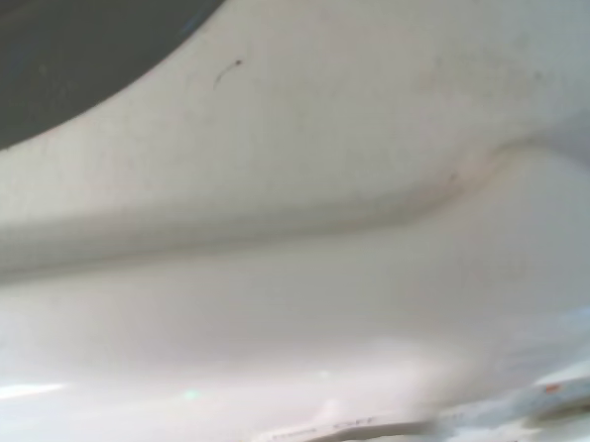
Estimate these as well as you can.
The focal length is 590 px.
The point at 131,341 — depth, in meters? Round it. 0.10 meters
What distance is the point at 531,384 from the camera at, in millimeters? 120 millimeters
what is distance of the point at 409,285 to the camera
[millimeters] 100 millimeters
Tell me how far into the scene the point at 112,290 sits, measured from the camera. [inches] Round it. 4 inches
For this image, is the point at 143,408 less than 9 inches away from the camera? yep
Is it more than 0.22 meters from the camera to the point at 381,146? nope
